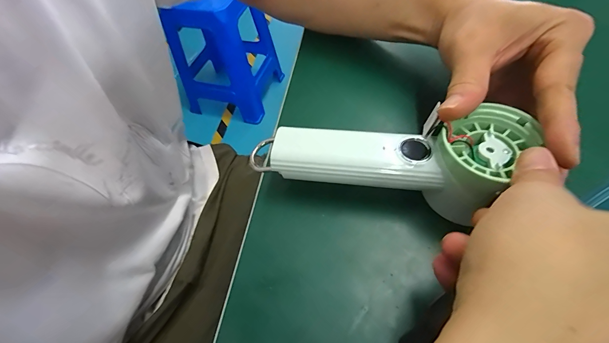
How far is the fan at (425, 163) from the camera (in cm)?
21.2
